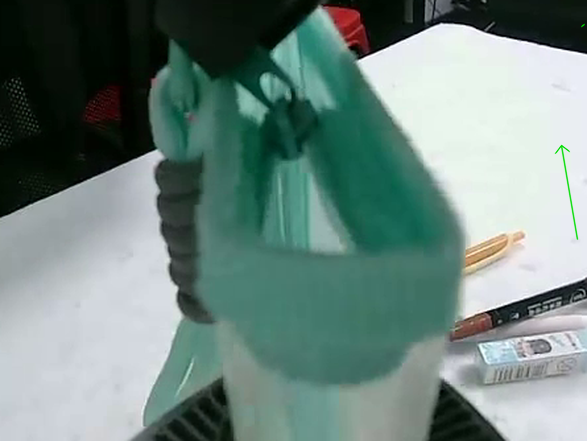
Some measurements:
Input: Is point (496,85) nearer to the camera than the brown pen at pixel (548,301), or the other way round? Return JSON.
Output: {"answer": "brown pen at pixel (548,301)"}
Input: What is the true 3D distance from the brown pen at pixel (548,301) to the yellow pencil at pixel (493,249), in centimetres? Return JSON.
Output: {"answer_cm": 6.0}
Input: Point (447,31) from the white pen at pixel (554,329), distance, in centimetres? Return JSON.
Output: {"answer_cm": 46.1}
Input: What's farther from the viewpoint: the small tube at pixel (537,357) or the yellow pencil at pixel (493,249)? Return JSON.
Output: {"answer": "yellow pencil"}
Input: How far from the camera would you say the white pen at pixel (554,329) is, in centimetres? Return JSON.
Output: {"answer_cm": 31.4}
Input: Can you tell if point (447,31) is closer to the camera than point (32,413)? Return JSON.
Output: {"answer": false}
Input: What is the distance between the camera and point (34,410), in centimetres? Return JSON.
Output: {"answer_cm": 31.1}
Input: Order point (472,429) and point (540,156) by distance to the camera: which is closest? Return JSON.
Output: {"answer": "point (472,429)"}
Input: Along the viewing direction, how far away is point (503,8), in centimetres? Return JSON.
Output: {"answer_cm": 157.7}
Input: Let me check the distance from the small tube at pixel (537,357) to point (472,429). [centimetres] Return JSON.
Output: {"answer_cm": 20.7}
